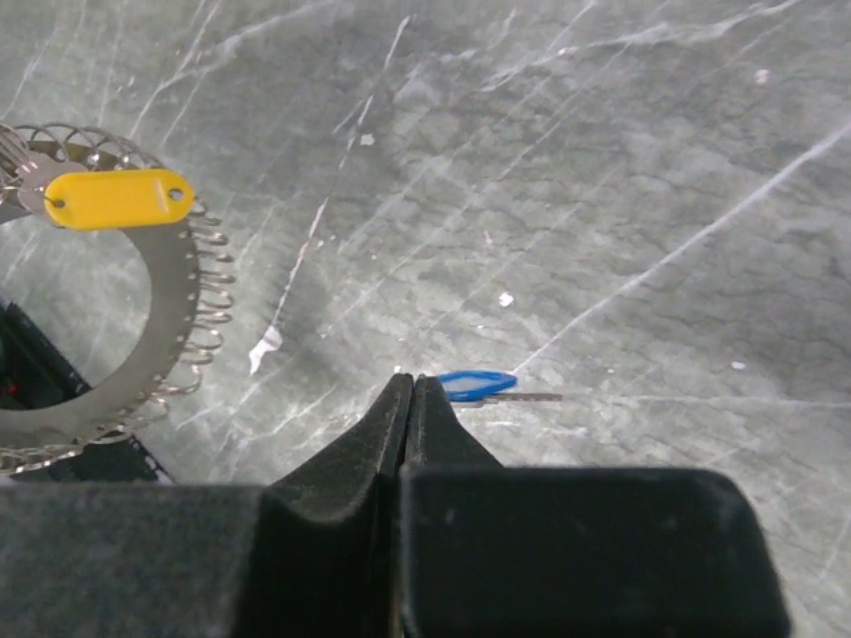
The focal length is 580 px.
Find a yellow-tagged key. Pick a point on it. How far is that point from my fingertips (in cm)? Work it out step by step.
Where the fingertips would meet: pixel (417, 388), depth ≈ 14.9 cm
Yellow-tagged key: pixel (103, 200), depth ≈ 20.5 cm
Forward = object depth − fingertip depth = 20.5 − 14.9 = 5.6 cm
Right of the fingertips ≈ -11.5 cm
Down from the fingertips ≈ -6.0 cm
Total distance = √(forward² + right² + down²) = √(5.6² + (-11.5)² + (-6.0)²) = 14.1 cm
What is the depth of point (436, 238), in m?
0.280
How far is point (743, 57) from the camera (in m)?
0.215
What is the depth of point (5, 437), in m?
0.227
